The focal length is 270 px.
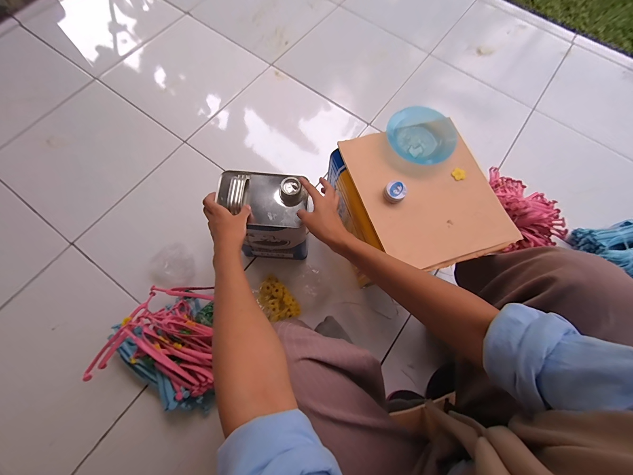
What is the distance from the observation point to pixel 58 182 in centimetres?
77.2

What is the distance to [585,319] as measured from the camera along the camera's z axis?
283mm

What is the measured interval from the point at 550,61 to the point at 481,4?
0.33 m

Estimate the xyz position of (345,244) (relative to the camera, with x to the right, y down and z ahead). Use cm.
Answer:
(4.2, 0.9, 38.2)

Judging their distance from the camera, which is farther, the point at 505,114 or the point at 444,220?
the point at 505,114

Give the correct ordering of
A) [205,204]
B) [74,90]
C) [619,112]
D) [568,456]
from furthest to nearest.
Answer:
1. [619,112]
2. [74,90]
3. [205,204]
4. [568,456]

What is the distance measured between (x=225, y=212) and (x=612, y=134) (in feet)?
4.82

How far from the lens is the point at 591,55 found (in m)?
0.92

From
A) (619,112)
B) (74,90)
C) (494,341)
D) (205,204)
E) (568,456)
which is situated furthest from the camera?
(619,112)

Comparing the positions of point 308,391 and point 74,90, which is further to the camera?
point 74,90

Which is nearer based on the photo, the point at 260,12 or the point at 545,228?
the point at 545,228

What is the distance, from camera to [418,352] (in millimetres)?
613

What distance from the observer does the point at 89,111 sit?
802mm

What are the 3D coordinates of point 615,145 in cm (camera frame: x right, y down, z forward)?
(118.4, -36.6, 105.8)

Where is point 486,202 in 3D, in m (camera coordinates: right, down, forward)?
(0.301, -0.062, 0.473)

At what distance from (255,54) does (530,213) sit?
0.94 meters

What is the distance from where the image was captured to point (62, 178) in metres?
0.78

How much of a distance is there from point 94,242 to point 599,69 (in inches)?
65.95

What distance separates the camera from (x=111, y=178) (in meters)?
0.85

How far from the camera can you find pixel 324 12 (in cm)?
98.4

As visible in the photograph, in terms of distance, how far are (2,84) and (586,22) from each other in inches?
94.76

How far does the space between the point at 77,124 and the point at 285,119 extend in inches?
24.23

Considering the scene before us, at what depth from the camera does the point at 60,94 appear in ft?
2.50
